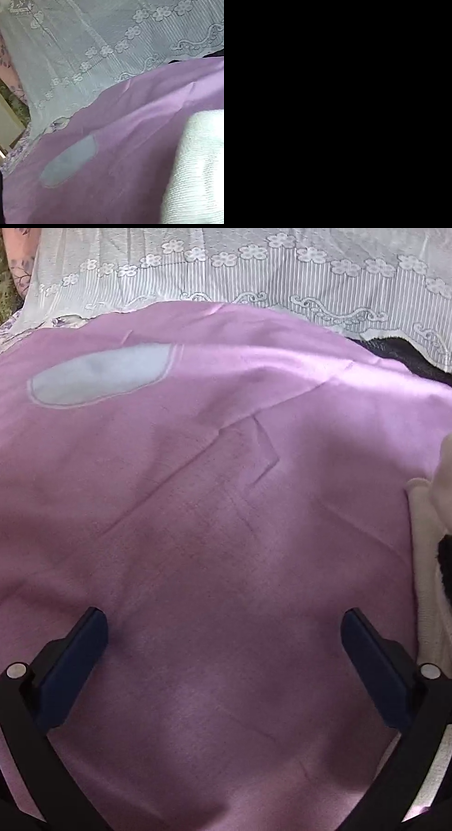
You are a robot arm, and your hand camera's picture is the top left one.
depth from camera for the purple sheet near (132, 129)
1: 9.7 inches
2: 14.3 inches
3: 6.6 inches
2
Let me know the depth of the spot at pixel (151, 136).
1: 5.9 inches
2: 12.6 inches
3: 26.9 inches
2
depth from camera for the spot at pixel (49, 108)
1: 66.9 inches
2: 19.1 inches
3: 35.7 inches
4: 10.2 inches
3
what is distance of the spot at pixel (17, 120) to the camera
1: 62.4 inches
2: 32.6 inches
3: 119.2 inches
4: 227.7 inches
1
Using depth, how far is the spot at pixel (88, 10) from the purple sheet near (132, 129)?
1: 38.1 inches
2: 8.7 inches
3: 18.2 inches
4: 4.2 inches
3
